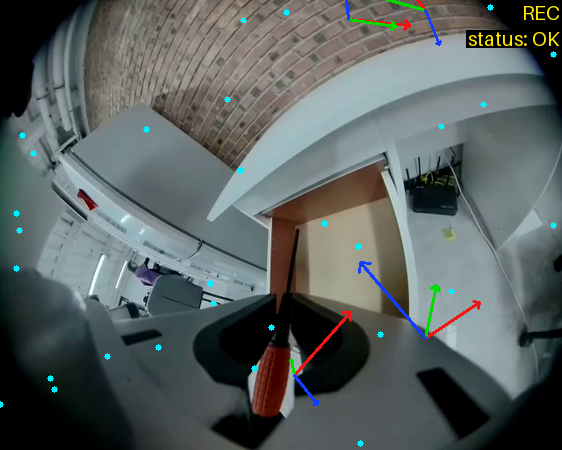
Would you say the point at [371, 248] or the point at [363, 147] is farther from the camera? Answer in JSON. {"result": "point at [371, 248]"}
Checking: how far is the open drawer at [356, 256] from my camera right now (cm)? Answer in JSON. {"result_cm": 27.5}
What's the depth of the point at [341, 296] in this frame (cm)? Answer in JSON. {"result_cm": 27.4}
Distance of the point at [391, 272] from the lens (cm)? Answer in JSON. {"result_cm": 21.5}
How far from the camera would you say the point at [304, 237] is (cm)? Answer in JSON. {"result_cm": 39.2}
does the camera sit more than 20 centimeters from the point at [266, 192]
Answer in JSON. {"result": true}
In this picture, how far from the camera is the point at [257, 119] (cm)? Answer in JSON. {"result_cm": 55.8}
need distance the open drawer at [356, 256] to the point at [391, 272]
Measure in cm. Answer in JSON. {"result_cm": 8.1}
